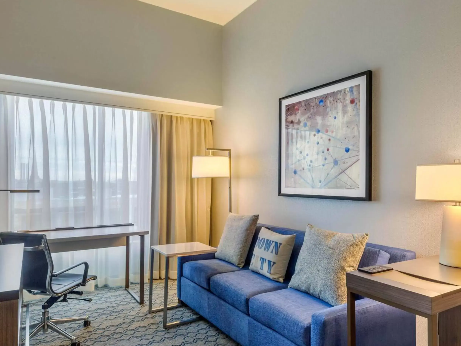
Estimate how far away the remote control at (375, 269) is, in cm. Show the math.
Edges: (358, 269), (392, 268)
Physical span across the line of sight: about 18.4 cm
Apparent span = sqrt((392 - 358)^2 + (269 - 268)^2) = 34 px
Focal length: about 330 px
Depth = focal length * physical span / apparent span = 330 * 18.4 / 34 = 178.6 cm
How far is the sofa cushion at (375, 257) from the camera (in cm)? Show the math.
Edges: (361, 257), (389, 257)
Physical span across the line of sight: about 18.8 cm
Apparent span = 389 - 361 = 28 px
Depth = focal length * physical span / apparent span = 330 * 18.8 / 28 = 221.6 cm
